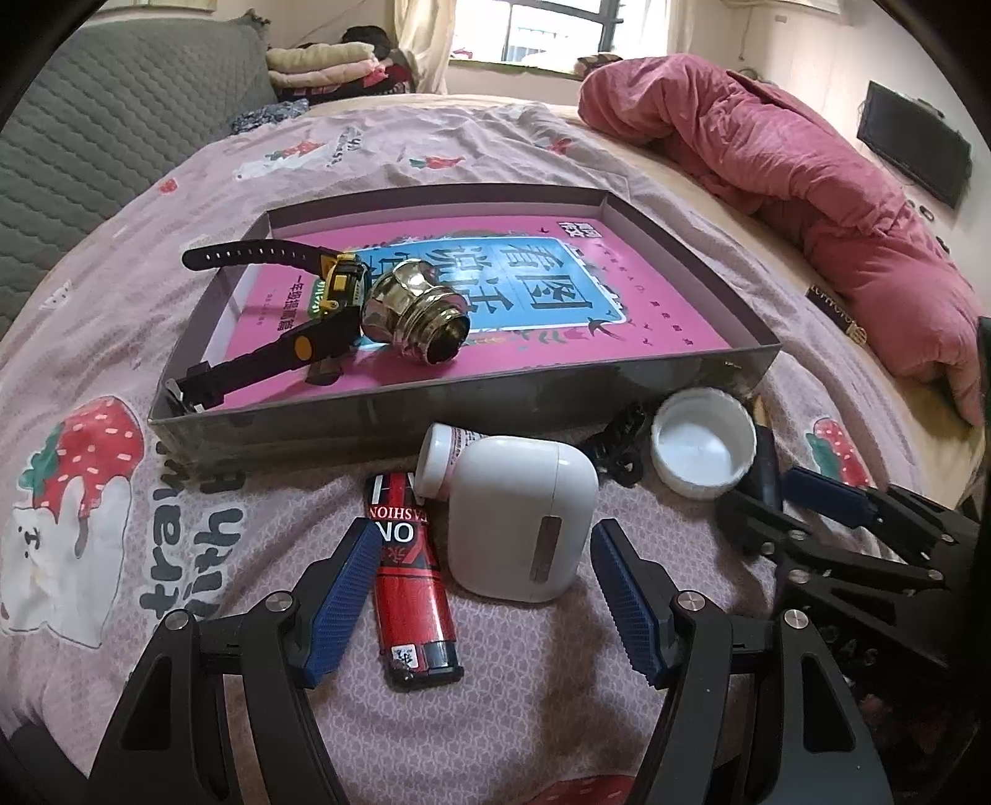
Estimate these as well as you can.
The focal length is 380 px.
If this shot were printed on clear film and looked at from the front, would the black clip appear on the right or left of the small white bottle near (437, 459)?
right
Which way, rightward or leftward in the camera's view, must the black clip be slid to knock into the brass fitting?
leftward
